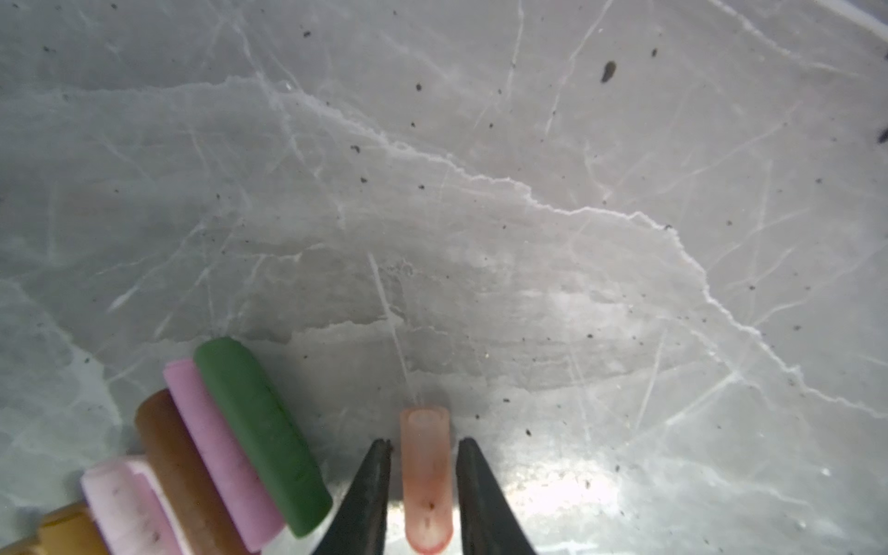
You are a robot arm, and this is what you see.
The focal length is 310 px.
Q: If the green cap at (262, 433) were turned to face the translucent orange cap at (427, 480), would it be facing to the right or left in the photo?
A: Right.
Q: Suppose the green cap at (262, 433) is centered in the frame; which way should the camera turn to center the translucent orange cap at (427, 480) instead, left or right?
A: Right.
